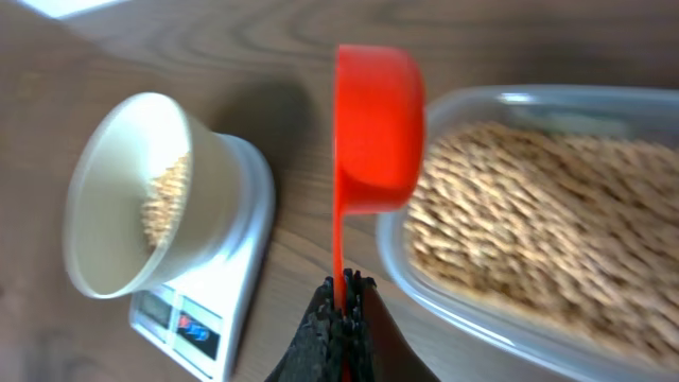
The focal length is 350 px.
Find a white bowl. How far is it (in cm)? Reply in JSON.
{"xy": [146, 133], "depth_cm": 32.5}
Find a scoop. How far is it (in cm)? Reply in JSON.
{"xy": [378, 80], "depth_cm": 10.2}
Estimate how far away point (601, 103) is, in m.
0.150
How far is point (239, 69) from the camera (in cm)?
40.0
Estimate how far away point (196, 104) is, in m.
0.426
